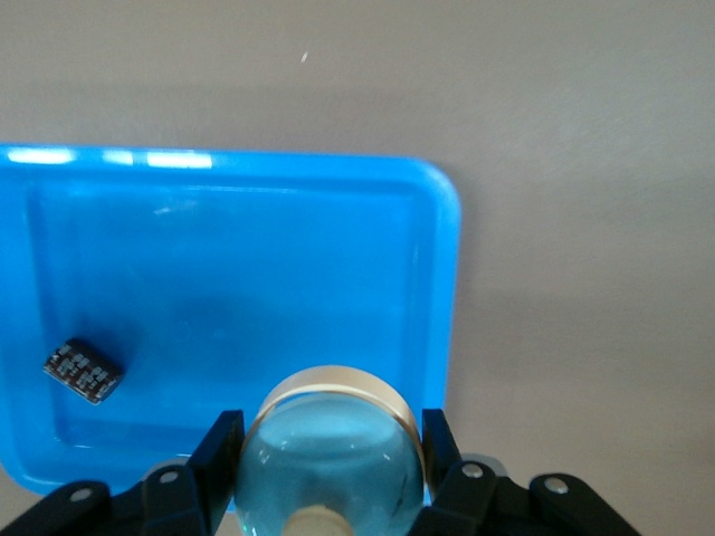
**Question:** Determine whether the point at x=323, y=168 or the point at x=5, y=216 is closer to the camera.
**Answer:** The point at x=323, y=168.

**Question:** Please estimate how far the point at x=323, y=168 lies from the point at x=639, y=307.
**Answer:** Approx. 240 mm.

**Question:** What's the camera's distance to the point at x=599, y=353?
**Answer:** Approx. 312 mm.

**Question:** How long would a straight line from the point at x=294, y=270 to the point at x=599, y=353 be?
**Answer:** Approx. 229 mm.

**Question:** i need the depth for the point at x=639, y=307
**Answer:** Approx. 303 mm.

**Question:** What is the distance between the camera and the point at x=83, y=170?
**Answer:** Approx. 301 mm.

